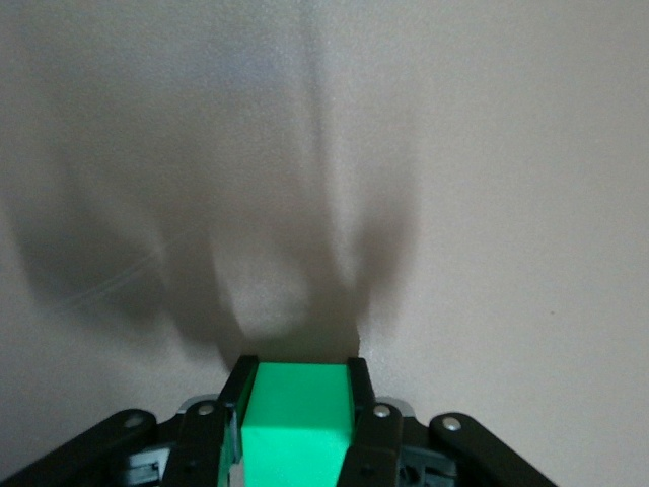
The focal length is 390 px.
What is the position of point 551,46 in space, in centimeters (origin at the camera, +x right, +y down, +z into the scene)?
(7.2, -6.5, 12.6)

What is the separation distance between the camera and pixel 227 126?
12.6 cm

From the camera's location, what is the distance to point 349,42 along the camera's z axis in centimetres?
12.1

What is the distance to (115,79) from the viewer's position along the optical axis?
0.390 feet

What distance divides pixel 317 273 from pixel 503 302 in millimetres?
74

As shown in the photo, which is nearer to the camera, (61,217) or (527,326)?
(61,217)

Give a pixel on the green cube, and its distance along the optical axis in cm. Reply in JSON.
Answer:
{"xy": [297, 416], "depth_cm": 12.3}

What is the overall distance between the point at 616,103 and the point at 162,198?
15.7cm

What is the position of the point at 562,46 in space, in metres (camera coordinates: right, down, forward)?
(0.076, -0.065, 0.126)

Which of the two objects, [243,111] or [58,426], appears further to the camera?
[58,426]

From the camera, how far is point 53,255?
13.4 cm

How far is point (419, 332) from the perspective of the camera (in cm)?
15.5

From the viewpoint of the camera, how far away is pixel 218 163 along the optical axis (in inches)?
5.11

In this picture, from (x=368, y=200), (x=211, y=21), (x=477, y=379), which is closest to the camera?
(x=211, y=21)

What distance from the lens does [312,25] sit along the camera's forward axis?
0.119m

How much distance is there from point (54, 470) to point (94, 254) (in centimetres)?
6.9

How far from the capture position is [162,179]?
0.130 metres

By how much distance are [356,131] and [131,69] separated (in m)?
0.072
